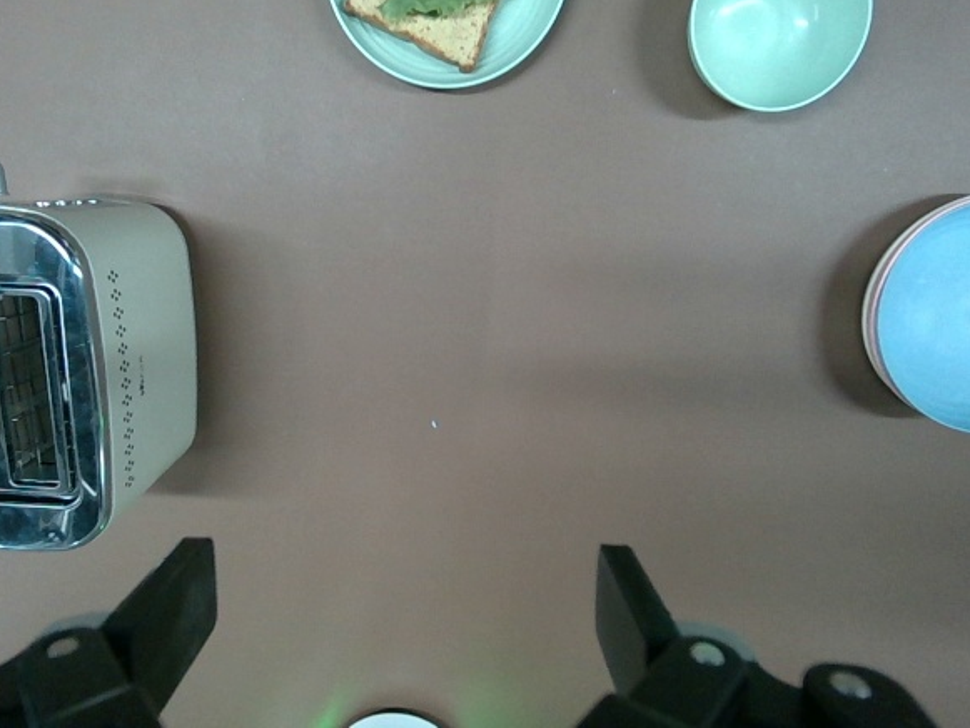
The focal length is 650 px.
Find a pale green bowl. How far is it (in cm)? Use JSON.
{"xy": [782, 10], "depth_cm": 51.8}
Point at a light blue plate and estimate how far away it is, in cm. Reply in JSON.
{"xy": [919, 323], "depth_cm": 56.4}
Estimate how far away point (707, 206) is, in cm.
56.8
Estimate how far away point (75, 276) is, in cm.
42.5
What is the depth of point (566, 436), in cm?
62.3
